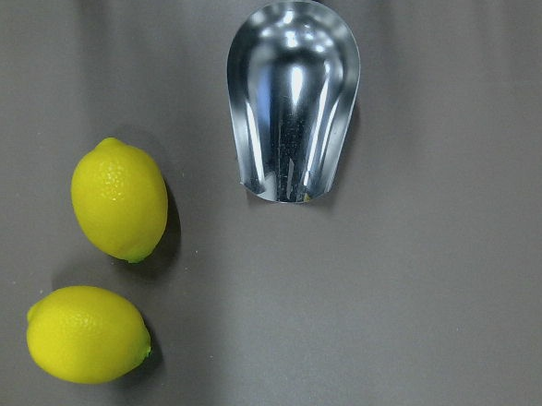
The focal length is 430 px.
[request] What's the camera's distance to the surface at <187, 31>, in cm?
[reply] 35.4cm
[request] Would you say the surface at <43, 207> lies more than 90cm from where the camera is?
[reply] no
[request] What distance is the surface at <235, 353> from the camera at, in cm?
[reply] 35.9cm
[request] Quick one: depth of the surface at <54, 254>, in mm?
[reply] 365mm
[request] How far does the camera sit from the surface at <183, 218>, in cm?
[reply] 35.9cm
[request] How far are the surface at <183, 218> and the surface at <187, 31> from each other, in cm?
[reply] 15.5cm
